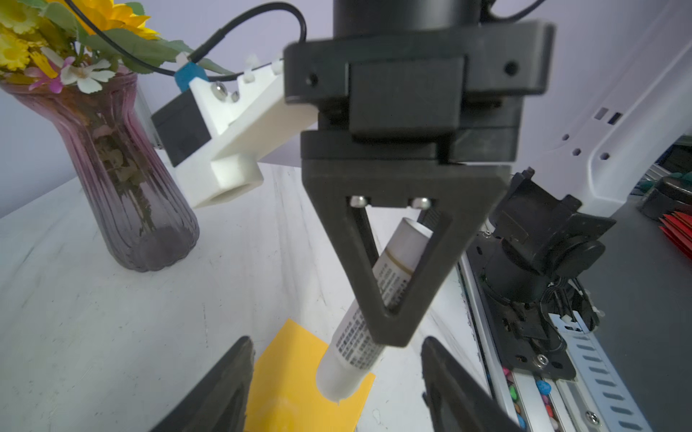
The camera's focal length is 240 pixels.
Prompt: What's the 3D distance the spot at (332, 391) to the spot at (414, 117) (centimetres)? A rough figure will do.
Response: I get 13 cm.

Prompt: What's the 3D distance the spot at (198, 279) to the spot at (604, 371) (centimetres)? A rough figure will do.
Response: I get 48 cm.

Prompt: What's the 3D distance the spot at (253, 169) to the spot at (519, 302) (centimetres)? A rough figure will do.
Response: I get 33 cm.

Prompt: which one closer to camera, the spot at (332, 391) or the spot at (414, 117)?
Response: The spot at (414, 117) is closest.

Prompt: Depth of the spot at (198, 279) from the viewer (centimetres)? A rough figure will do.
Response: I'd say 32 cm.

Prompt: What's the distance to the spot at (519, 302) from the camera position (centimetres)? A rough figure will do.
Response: Roughly 29 cm.

